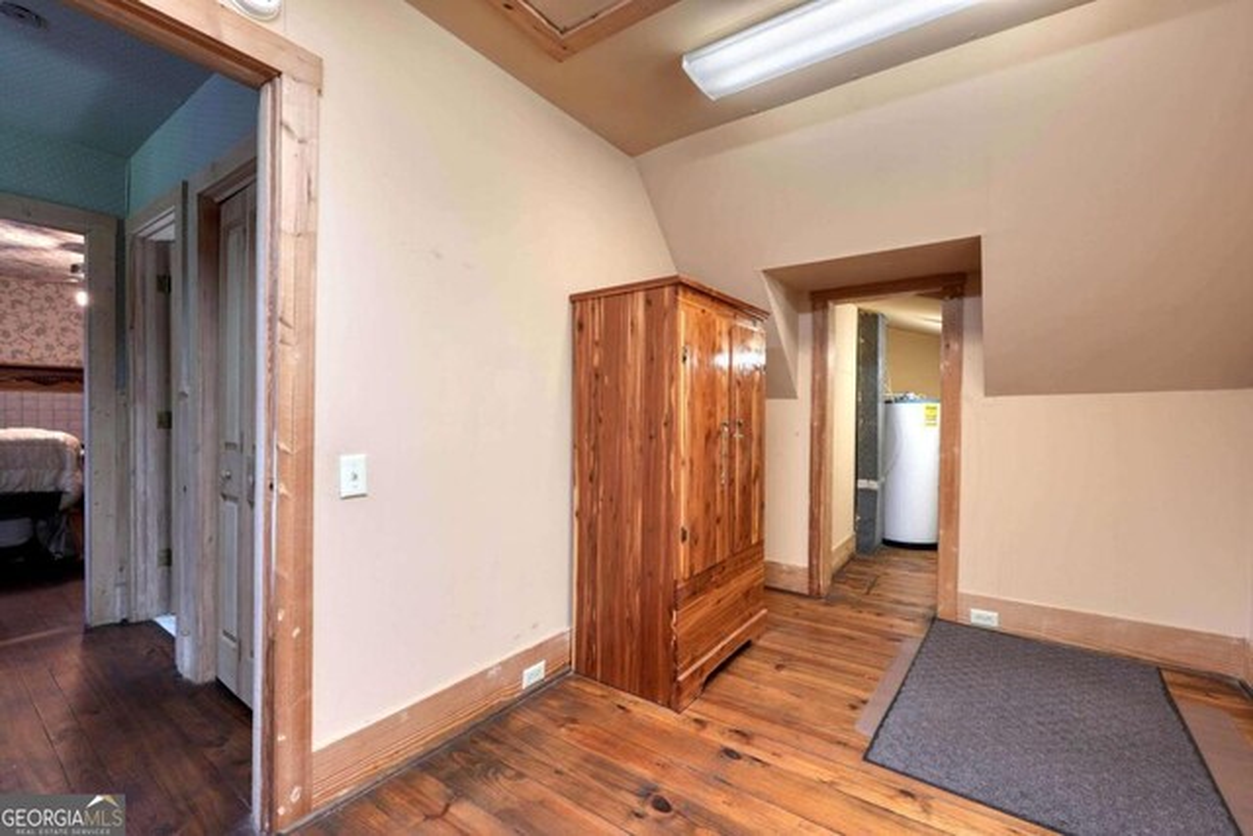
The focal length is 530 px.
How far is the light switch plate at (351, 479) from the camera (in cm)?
166.4
